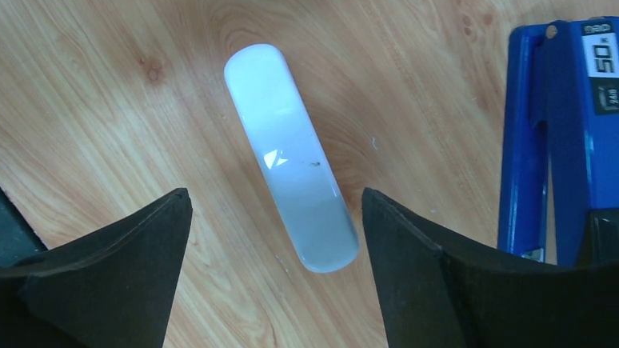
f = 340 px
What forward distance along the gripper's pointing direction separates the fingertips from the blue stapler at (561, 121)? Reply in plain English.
Close to 29 mm.
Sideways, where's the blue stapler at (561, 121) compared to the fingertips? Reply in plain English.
134 mm to the right, more or less.
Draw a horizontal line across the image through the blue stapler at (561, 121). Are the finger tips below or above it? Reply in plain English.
The finger tips appear below the blue stapler at (561, 121) in the image.
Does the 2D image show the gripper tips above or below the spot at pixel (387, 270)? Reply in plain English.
The gripper tips appear above the spot at pixel (387, 270) in the 2D image.
